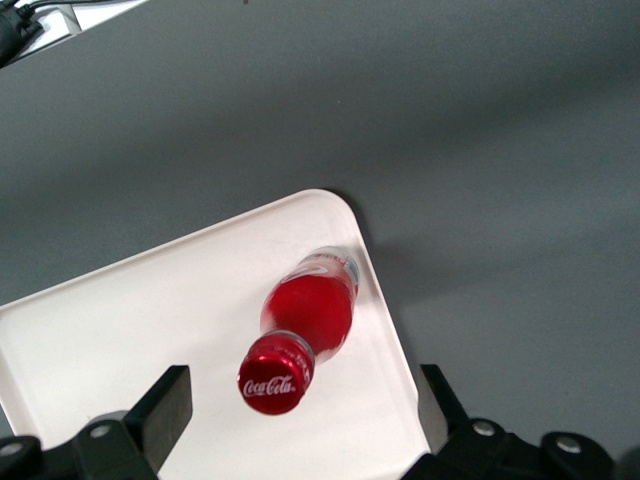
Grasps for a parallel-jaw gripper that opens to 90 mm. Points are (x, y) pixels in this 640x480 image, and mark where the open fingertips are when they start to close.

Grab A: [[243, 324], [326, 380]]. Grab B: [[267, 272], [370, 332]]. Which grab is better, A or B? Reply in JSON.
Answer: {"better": "A", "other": "misses"}

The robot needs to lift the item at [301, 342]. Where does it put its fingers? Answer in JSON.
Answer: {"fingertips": [[238, 329], [333, 376]]}

